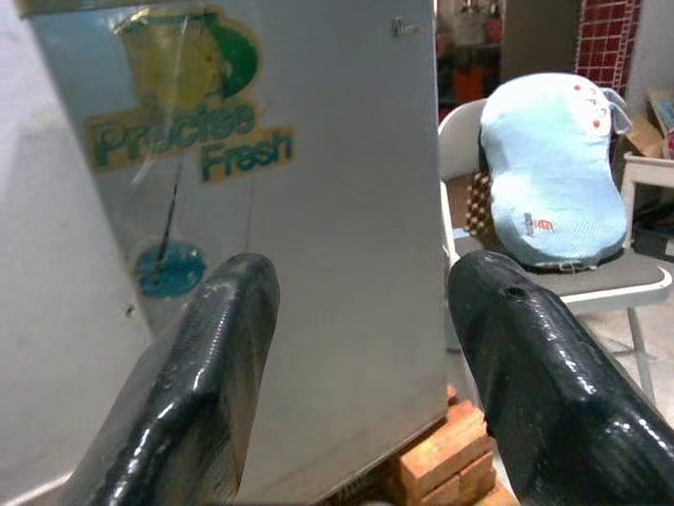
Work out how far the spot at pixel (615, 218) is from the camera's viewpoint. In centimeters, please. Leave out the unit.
93.1
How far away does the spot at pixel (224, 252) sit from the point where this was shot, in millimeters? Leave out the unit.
498
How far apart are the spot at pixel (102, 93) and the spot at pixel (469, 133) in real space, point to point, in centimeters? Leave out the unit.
83.6
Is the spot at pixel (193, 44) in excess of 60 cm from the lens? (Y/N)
N
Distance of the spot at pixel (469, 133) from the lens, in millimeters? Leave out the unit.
1020
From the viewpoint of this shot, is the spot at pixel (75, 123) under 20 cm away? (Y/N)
N
